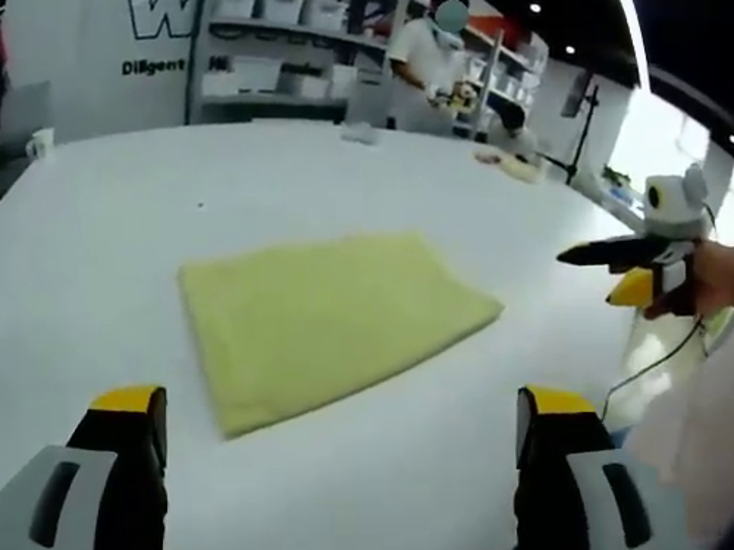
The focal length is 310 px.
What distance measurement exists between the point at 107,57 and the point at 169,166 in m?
2.106

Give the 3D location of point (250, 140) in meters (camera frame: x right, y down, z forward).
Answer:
(-0.325, -0.379, 0.774)

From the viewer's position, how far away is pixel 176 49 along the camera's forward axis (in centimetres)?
158.7

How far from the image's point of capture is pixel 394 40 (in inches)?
51.39

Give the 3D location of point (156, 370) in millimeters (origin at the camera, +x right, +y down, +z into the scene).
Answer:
(-183, 89, 220)

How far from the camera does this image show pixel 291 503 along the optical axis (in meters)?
0.173

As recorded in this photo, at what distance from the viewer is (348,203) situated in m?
0.569

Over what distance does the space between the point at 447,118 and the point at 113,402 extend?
180.4 centimetres

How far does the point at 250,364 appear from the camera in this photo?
0.256 m

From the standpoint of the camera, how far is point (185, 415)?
7.87 inches

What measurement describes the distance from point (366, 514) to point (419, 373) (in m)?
0.151

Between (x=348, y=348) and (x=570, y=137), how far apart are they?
5.352m

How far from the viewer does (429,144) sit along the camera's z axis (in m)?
1.243

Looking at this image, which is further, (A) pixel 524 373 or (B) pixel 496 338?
(B) pixel 496 338

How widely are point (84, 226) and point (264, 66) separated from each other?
2137 mm

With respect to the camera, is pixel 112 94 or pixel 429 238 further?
pixel 112 94

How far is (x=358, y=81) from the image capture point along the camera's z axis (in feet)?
6.917

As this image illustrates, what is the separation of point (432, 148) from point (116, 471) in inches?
51.10

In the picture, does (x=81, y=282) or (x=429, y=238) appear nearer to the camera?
(x=81, y=282)

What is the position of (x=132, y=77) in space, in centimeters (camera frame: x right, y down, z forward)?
(-174.9, -148.5, 149.1)

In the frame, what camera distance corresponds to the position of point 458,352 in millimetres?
332

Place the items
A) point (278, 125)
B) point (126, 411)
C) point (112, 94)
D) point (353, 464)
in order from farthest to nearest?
point (112, 94)
point (278, 125)
point (353, 464)
point (126, 411)

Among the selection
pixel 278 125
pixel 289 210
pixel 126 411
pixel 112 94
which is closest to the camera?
pixel 126 411
